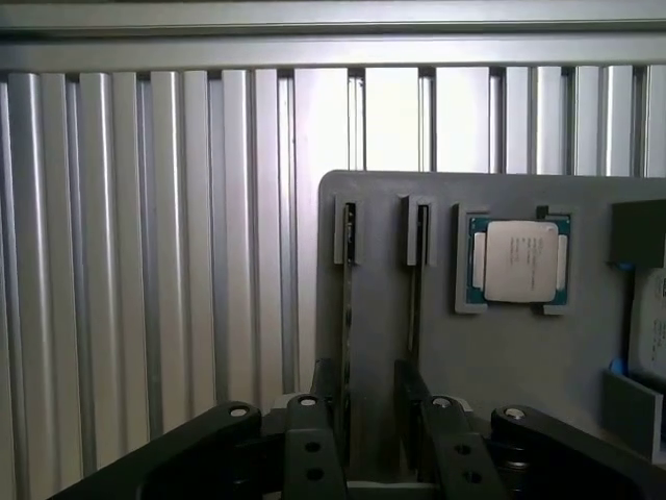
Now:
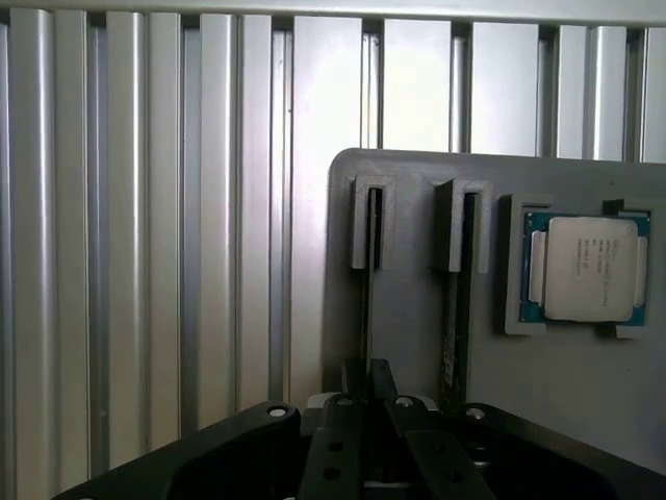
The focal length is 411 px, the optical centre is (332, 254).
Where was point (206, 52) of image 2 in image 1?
[227, 98]
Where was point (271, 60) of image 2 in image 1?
[277, 103]
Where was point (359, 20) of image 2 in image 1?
[345, 69]
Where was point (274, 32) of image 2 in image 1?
[279, 80]
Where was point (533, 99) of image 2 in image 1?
[483, 126]
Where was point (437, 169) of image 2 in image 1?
[402, 184]
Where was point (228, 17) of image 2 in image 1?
[243, 71]
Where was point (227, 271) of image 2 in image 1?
[246, 264]
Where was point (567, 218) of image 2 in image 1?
[502, 222]
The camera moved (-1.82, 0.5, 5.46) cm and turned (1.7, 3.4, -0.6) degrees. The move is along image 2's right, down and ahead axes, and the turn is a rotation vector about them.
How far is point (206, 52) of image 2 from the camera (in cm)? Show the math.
Same point in image 1: (227, 98)
Lens distortion: small
Without the rotation = (227, 98) rotated by (-1.7, -3.4, 0.6) degrees = (203, 108)
Parallax in y = 108 - 52 = 56 px
Pixels from centre = 108 - 254 = -146 px
Depth = (focal length * move down - pixels from centre * move ahead) / parallax = (411 * 0.5 - (-146) * 5.46) / 56 = (205.5 - (-797.16)) / 56 = 1002.66 / 56 = 17.9 cm
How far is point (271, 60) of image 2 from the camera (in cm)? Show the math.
Same point in image 1: (277, 103)
Lens distortion: small
Without the rotation = (277, 103) rotated by (-1.7, -3.4, 0.6) degrees = (254, 115)
Parallax in y = 115 - 60 = 55 px
Pixels from centre = 115 - 254 = -139 px
Depth = (focal length * move down - pixels from centre * move ahead) / parallax = (411 * 0.5 - (-139) * 5.46) / 55 = (205.5 - (-758.94)) / 55 = 964.44 / 55 = 17.5 cm
